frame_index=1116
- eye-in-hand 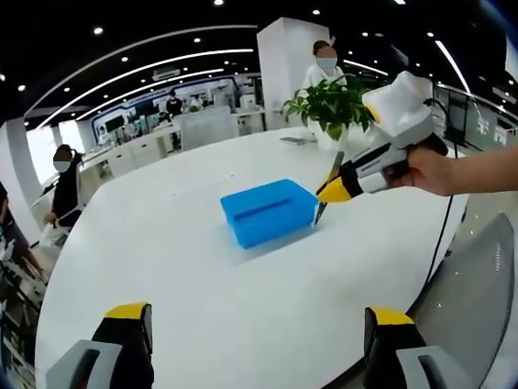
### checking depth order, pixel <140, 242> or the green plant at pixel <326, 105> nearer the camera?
Pixel <140, 242>.

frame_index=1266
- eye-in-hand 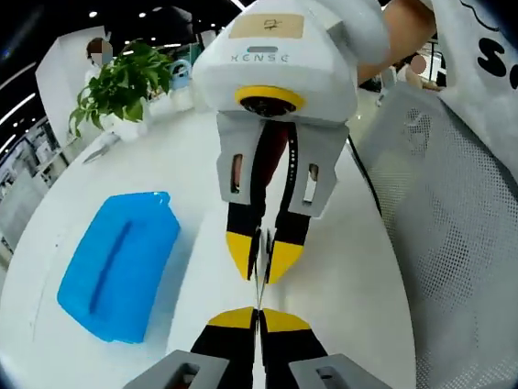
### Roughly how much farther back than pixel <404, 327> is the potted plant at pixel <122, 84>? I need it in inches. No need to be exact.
Roughly 10in.

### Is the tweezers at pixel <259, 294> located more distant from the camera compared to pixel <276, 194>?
No.

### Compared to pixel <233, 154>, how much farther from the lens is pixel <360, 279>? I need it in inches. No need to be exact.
Roughly 1in.

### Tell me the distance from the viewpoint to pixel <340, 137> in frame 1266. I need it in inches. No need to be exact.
Roughly 4in.

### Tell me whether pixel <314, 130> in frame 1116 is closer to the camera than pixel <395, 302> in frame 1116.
No.

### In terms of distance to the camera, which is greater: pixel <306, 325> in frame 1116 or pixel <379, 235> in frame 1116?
Pixel <379, 235> in frame 1116.

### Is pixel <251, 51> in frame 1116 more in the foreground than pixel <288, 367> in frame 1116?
No.

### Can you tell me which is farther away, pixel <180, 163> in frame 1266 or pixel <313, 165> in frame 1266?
Pixel <180, 163> in frame 1266.

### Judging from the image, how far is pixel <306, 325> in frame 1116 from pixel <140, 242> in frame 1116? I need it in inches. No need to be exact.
Roughly 16in.

